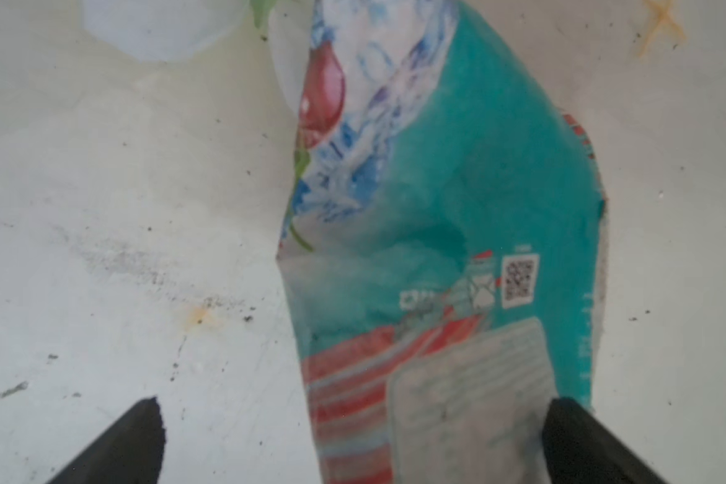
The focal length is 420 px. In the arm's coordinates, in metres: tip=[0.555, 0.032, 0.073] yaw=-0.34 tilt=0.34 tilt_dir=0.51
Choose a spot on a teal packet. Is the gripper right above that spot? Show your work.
Teal packet: at (400, 99)
Where the gripper would land: (312, 301)
Offset right in the picture ≈ 0.006 m
Offset up in the picture ≈ 0.067 m
Picture right, in the arm's axes = (cos(yaw), sin(yaw)) = (cos(-0.34), sin(-0.34)) = (0.943, -0.333)
Picture up, in the arm's axes = (-sin(yaw), cos(yaw)) = (0.333, 0.943)
Move = offset right × picture right + offset up × picture up = 0.006 × (0.943, -0.333) + 0.067 × (0.333, 0.943) = (0.028, 0.061) m
Target = tip + move = (0.555, 0.032) + (0.028, 0.061) = (0.583, 0.093) m
Length of the move = √(0.028² + 0.061²) = 0.067 m
Lined up (within 0.02 m)? 0.067 ≥ 0.02, so no
